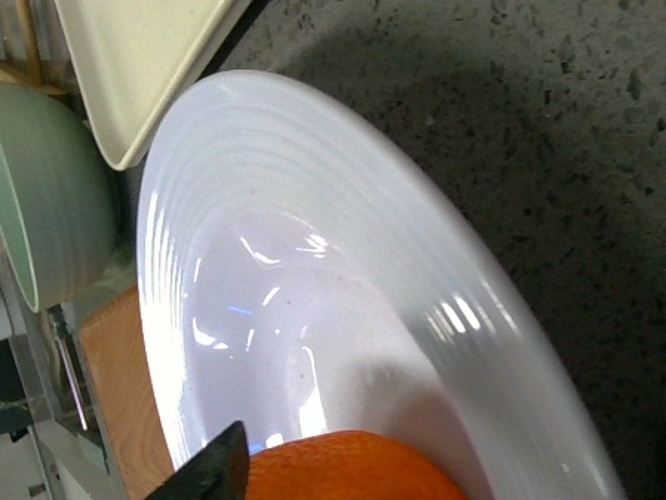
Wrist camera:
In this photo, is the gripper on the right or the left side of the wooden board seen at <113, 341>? right
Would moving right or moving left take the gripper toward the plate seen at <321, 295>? left
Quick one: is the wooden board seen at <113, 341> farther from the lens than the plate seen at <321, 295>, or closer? farther
